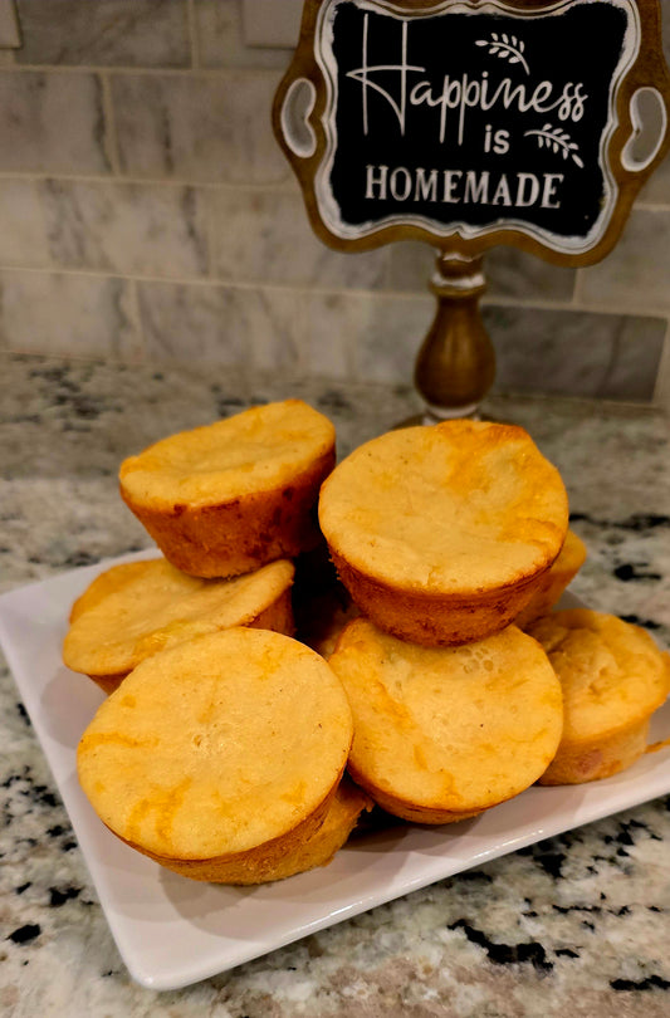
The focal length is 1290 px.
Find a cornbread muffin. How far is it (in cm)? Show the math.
Location: (220, 754)
Opposite edges: (99, 815), (343, 691)
Apparent span = sqrt((343 - 99)^2 + (815 - 691)^2) = 274 px
Actual span: about 7.0 cm
Depth = focal length * actual span / apparent span = 1290 * 7.0 / 274 = 33.0 cm
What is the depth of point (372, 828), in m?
0.353
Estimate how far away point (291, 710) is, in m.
0.337
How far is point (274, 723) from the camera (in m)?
0.336
